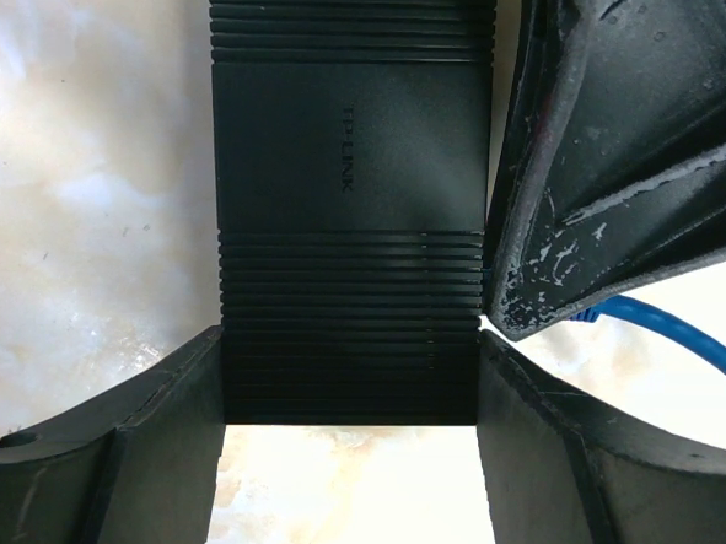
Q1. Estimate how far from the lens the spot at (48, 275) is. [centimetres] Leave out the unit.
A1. 14.7

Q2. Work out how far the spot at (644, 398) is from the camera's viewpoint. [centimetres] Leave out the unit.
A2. 19.3

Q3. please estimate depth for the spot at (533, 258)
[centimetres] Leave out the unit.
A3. 12.5

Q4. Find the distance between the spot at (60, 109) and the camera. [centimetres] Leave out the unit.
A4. 13.9

